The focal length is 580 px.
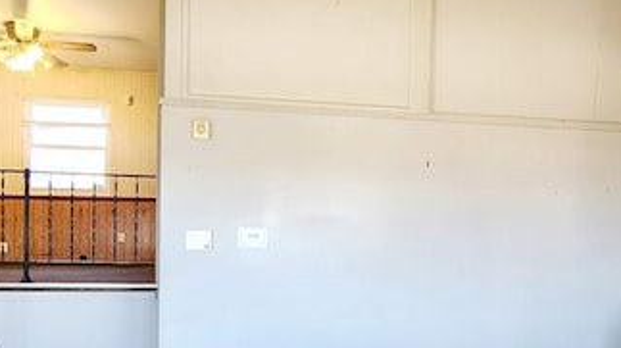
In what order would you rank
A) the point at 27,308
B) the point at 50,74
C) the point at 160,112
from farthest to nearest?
the point at 50,74 → the point at 27,308 → the point at 160,112

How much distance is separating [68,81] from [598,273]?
717 cm

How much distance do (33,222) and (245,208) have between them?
5730 mm

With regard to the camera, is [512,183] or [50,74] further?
[50,74]

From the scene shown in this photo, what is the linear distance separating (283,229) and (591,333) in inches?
87.4

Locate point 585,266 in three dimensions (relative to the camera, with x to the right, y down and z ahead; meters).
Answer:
(1.87, 0.63, 3.84)

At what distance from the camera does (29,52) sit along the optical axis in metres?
5.57

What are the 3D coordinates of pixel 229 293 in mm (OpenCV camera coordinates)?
(-478, 713, 3427)

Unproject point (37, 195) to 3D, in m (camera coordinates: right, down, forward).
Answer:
(-3.76, 0.30, 8.09)

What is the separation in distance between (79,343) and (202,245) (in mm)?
1826

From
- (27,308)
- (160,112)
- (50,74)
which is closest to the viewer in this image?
(160,112)

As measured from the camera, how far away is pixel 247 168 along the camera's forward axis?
3.47 m

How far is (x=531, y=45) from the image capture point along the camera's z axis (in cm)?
389

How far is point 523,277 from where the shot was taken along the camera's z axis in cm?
376

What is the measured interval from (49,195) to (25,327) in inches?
155

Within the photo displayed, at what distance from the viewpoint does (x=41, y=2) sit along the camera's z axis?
5.53 m

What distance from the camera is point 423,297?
3.64m

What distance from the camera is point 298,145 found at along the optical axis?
11.6 ft

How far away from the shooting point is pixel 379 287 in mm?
3590

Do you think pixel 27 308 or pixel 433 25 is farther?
pixel 27 308

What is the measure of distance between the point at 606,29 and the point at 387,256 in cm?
221

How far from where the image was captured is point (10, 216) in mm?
7977

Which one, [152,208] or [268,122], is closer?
[268,122]
